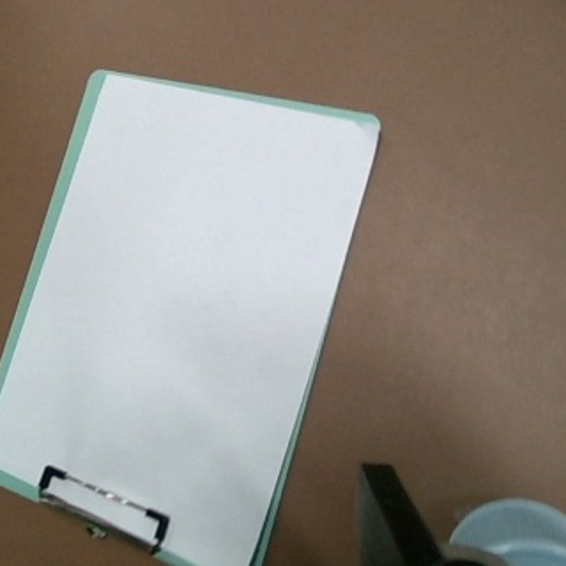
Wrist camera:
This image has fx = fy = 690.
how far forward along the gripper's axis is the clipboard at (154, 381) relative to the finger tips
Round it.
0.28 m or so.

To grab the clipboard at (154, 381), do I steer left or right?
Left, as far as I can tell.

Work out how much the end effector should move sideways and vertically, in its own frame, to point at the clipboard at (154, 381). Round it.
The gripper should go 0.02 m to the left and 0.07 m down.

